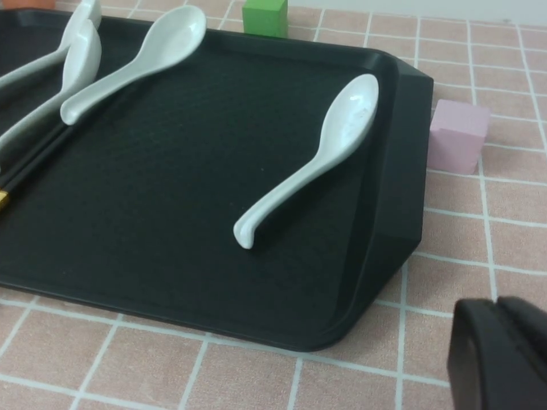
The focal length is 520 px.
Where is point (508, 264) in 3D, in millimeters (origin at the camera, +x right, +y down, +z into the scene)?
(142, 36, 314)

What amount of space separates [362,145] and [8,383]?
271 millimetres

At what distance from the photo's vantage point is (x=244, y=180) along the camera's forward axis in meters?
0.361

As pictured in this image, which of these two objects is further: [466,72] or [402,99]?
[466,72]

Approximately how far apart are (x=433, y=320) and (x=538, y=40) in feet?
1.259

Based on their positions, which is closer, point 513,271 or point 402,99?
point 513,271

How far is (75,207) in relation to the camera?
339 mm

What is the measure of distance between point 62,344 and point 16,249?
7.8 cm

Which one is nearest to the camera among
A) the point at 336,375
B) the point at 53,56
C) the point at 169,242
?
the point at 336,375

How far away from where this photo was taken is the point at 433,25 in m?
0.550

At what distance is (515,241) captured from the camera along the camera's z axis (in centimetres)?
32.8

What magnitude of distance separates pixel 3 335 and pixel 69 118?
0.590ft

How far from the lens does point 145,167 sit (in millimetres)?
369

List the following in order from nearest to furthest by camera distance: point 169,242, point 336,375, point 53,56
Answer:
point 336,375 → point 169,242 → point 53,56

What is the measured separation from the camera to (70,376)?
0.838 ft

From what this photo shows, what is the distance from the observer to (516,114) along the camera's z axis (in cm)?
43.1

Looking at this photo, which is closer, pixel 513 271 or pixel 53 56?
pixel 513 271

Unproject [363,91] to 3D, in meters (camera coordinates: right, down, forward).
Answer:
(0.068, -0.085, 0.389)

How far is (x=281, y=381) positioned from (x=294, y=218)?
112 millimetres

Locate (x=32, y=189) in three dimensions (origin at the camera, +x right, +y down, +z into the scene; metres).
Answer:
(-0.163, -0.010, 0.351)

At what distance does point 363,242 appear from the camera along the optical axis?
298 millimetres

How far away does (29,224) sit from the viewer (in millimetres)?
328

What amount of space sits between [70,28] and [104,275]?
283mm
